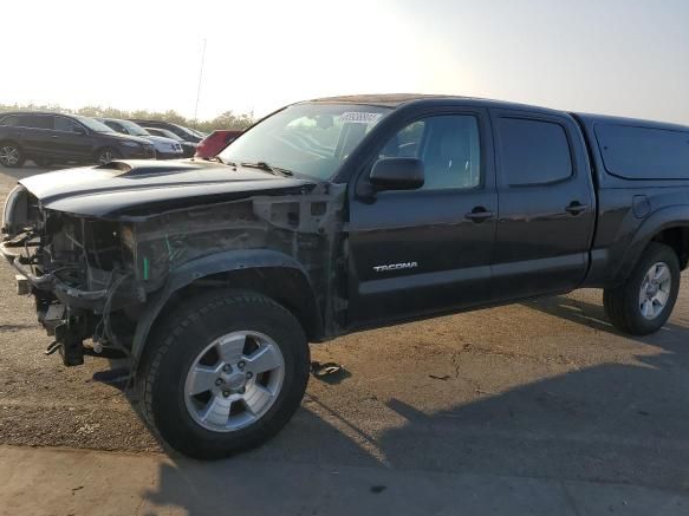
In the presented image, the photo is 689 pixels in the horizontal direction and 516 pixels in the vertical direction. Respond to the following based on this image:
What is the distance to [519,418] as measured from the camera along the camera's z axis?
3941 mm

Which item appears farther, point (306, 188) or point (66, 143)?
point (66, 143)

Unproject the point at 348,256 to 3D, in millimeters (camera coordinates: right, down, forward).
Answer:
(21, -7, 3639)

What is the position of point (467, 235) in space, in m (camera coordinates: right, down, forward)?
(0.81, -0.15, 4.14)

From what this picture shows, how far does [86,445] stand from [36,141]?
648 inches

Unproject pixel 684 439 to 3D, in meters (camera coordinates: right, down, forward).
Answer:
(2.05, 1.10, 3.78)

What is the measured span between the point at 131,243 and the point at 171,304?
1.32 ft

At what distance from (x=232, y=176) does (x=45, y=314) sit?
1.29m

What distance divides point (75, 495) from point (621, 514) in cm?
256

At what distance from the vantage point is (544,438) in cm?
370

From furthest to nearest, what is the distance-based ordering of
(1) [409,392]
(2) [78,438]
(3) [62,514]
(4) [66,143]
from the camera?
(4) [66,143] > (1) [409,392] > (2) [78,438] > (3) [62,514]

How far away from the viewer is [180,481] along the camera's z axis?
310cm

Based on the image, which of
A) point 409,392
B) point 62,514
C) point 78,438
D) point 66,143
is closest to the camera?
point 62,514

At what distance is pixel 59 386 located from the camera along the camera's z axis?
4.00 m

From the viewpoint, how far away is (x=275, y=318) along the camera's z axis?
11.0 ft

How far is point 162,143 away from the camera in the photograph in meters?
18.8

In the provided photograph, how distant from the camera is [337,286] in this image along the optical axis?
145 inches

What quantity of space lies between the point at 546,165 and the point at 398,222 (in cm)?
155

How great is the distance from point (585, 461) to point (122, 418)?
8.58 ft

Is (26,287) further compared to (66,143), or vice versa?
(66,143)

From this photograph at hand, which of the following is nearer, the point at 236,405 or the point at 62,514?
the point at 62,514

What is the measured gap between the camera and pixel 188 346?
311cm

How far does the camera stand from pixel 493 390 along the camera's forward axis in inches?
171
